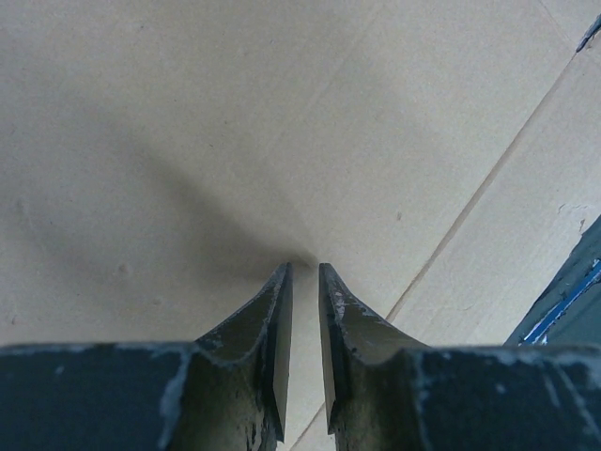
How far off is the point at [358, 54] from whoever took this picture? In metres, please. Its depth is about 0.138 metres.
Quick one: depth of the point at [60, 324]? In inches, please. 5.2 inches from the camera.
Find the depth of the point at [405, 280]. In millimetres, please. Depth: 167 millimetres.
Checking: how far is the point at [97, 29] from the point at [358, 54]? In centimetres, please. Looks like 8.9 centimetres.
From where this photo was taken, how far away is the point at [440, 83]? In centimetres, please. 14.9 centimetres.
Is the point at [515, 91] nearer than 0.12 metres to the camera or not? no
